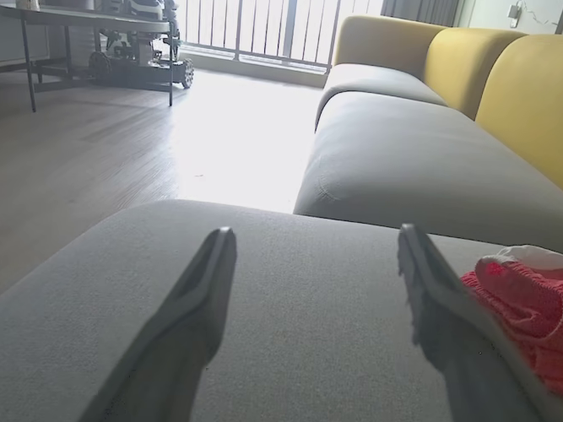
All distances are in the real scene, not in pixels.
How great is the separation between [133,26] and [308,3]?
1.73 metres

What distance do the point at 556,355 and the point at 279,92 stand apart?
269.2 centimetres

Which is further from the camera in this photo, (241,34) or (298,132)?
(241,34)

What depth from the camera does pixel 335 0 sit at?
121.31 inches

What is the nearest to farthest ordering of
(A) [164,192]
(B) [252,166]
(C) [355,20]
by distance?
1. (A) [164,192]
2. (B) [252,166]
3. (C) [355,20]

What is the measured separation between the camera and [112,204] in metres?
1.23

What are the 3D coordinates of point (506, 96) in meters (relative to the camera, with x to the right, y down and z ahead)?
(0.706, -0.358, 1.217)

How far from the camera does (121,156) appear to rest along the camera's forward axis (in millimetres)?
1540

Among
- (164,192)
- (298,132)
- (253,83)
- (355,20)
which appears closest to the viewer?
(164,192)

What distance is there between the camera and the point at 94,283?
40.4cm

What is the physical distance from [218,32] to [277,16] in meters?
0.51

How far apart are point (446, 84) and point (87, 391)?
1.90m

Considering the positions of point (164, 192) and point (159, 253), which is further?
point (164, 192)

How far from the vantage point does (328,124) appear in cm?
110.4

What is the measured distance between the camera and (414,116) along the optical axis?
3.918ft

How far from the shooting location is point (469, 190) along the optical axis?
28.58 inches

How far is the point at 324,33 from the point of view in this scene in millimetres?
3208

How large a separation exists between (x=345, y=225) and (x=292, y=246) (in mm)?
94

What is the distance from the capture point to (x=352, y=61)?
8.095ft

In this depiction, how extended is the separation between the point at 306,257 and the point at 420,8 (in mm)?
3053

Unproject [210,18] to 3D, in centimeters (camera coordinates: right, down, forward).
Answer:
(-58.7, -157.5, 328.8)

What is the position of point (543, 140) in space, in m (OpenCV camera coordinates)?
(0.655, -0.175, 0.974)

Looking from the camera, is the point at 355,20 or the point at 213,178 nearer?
the point at 213,178
